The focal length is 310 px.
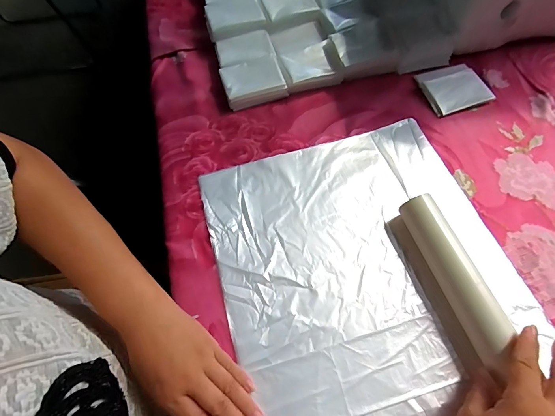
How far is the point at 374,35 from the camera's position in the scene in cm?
44.9

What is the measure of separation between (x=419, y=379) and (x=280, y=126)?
34.1 cm

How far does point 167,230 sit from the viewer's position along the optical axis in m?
0.38

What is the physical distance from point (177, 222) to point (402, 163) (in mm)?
297

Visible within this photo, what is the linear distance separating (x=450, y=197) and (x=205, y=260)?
11.90 inches

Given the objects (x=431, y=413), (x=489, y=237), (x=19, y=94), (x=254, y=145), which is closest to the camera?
(x=431, y=413)

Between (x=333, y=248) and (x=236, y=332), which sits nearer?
(x=236, y=332)

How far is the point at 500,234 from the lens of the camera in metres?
0.36

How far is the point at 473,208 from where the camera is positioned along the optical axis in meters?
0.37

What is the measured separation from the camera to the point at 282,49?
47.1 cm

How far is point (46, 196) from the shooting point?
280mm

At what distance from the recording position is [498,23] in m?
0.44

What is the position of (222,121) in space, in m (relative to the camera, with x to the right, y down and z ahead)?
(-0.080, -0.124, 0.451)

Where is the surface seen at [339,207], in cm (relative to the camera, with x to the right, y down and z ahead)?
(7.5, 0.0, 38.0)

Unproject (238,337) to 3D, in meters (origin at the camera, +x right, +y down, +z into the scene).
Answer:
(-0.039, 0.130, 0.314)

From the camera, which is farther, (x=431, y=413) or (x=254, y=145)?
(x=254, y=145)

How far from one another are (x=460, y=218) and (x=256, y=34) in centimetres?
39.0

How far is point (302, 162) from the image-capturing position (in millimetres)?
407

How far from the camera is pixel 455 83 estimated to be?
0.45m

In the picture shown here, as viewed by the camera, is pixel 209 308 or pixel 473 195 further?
pixel 473 195

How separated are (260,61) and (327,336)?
14.80 inches

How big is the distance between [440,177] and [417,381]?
0.779 ft

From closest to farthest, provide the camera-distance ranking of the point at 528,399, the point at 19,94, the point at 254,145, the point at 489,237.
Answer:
the point at 528,399 → the point at 489,237 → the point at 254,145 → the point at 19,94
